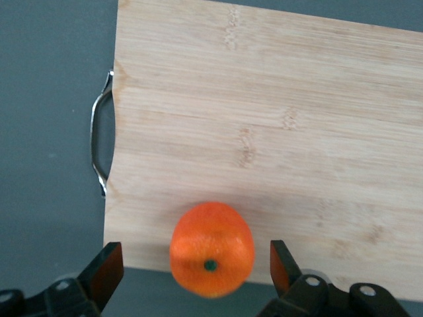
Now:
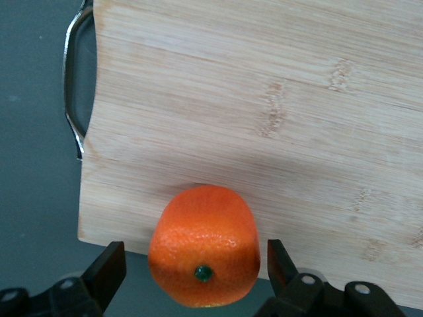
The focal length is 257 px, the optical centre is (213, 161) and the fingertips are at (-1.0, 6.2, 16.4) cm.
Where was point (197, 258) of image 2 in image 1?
[206, 254]
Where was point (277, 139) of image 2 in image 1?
[251, 168]
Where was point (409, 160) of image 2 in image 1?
[352, 174]
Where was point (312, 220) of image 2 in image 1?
[288, 229]
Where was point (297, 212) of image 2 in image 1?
[275, 224]
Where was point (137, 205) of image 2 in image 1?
[149, 229]
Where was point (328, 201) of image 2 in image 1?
[297, 212]
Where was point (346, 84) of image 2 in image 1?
[295, 124]
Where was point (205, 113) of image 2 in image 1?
[196, 154]
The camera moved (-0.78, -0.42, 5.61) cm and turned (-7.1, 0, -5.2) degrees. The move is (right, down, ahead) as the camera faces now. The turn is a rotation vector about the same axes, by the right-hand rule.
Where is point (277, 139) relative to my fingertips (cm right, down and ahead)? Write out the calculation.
Same point in image 1: (251, 168)
Lens distortion: small
Corrected for the turn = (251, 168) rotated by (7.1, 0, 5.2) degrees = (252, 140)
Disparity in x = 252 − 277 = -25 px
Pixels from centre = 252 − 213 = 39 px
Depth = (focal length × move right − pixels from centre × move ahead) ÷ disparity = (257 × (-0.78) − 39 × 5.61) ÷ (-25) = (-200.46 − 218.79) ÷ (-25) = -419.25 ÷ (-25) = 16.8 cm
Right of the camera = (x − centre x) × depth ÷ focal length = (277 − 213) × 16.8 ÷ 257 = 4.2 cm
Down from the camera = (y − centre y) × depth ÷ focal length = (139 − 161) × 16.8 ÷ 257 = -1.4 cm
From the fingertips = (right, down, depth) − fingertips = (4.2, -1.4, 16.8) − (-1.0, 6.2, 16.4) = (5.2, -7.6, 0.4) cm
Between the fingers? no
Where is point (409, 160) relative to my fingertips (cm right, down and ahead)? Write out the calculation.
Same point in image 1: (352, 174)
Lens distortion: small
Corrected for the turn = (352, 174) rotated by (7.1, 0, 5.2) degrees = (351, 155)
Disparity in x = 351 − 409 = -58 px
Pixels from centre = 351 − 213 = 138 px
Depth = (focal length × move right − pixels from centre × move ahead) ÷ disparity = (257 × (-0.78) − 138 × 5.61) ÷ (-58) = (-200.46 − 774.18) ÷ (-58) = -974.64 ÷ (-58) = 16.8 cm
Right of the camera ≈ 13.0 cm
Down from the camera ≈ -0.1 cm
From the fingertips = (right, down, depth) − fingertips = (13.0, -0.1, 16.8) − (-1.0, 6.2, 16.4) = (14.0, -6.3, 0.4) cm
Between the fingers? no
